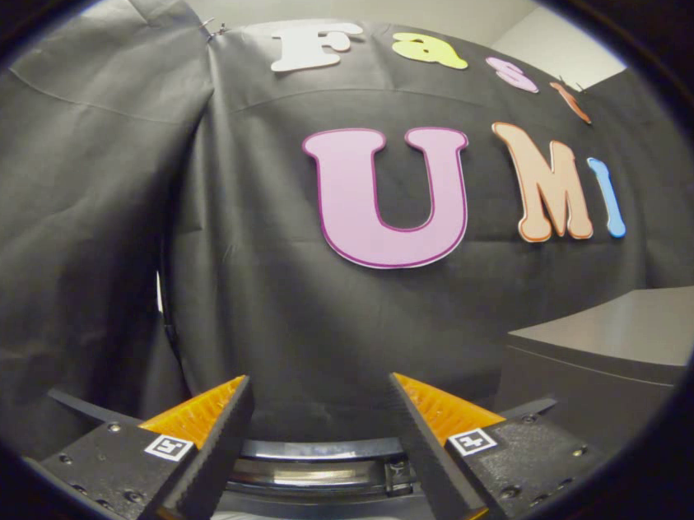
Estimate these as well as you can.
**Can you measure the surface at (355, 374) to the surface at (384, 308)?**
0.151 metres

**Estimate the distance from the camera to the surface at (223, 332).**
0.417 metres

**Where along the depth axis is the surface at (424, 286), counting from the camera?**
0.461 metres

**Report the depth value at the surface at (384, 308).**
0.460 metres

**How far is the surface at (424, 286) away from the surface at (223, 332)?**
0.364 metres

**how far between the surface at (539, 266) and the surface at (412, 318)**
0.306 metres

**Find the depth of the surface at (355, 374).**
0.453 metres

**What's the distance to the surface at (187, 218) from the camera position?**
0.416 metres

